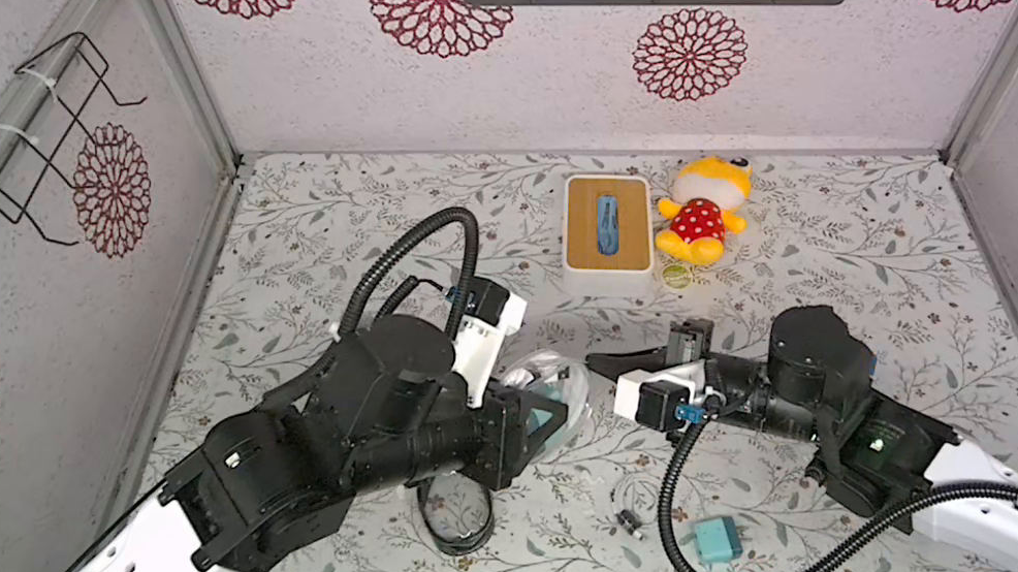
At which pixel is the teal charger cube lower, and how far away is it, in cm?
(717, 539), 84.4 cm
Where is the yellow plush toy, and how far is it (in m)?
(697, 212), 1.083 m
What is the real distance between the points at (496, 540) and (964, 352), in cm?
65.4
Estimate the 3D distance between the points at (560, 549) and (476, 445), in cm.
35.8
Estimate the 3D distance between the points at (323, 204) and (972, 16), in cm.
98.9
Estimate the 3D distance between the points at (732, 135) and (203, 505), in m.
1.019
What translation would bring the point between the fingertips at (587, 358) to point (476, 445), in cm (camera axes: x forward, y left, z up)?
-12.0, 8.6, -4.3
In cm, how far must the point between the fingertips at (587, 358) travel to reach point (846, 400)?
22.2
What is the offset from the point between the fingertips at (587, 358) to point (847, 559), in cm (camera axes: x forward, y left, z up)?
-16.0, -16.9, -10.8
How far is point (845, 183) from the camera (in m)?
1.213
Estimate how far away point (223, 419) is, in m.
0.474
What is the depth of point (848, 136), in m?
1.269
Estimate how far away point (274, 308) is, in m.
1.053
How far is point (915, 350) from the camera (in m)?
1.019
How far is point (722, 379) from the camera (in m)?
0.617
